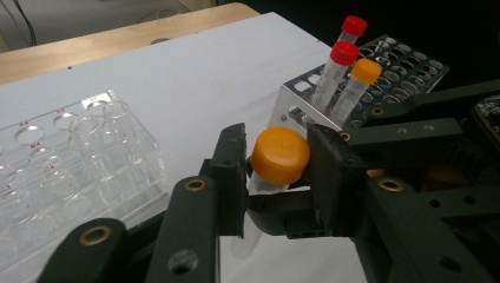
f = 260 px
- Find the distance between the red cap at (342,54) and the camera. Give it in centimetres. Leave out the unit.
= 20.5
- How much jaw opening does the red cap at (342,54) require (centimetres)? Leave out the unit.
= 2.1
